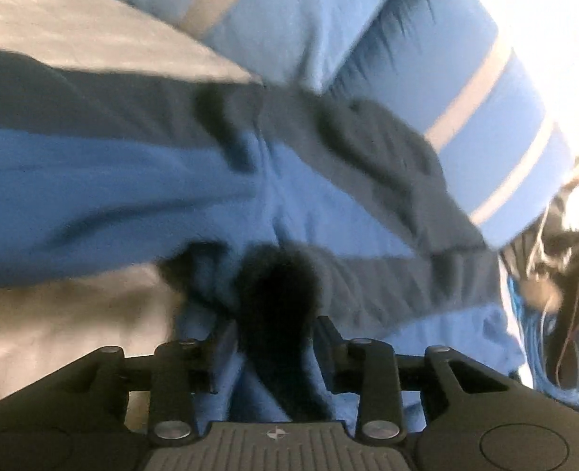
| the surface at (x=64, y=44) or the surface at (x=81, y=244) nearer camera | The surface at (x=81, y=244) |
| range to the surface at (x=230, y=0) | 345mm |
| closer one (the surface at (x=41, y=346), the surface at (x=107, y=24)) | The surface at (x=41, y=346) |
